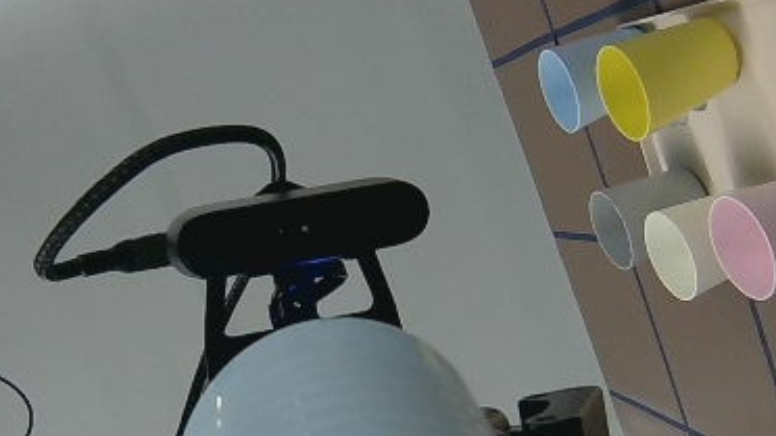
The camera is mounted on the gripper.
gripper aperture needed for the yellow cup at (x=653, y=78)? 0.065 meters
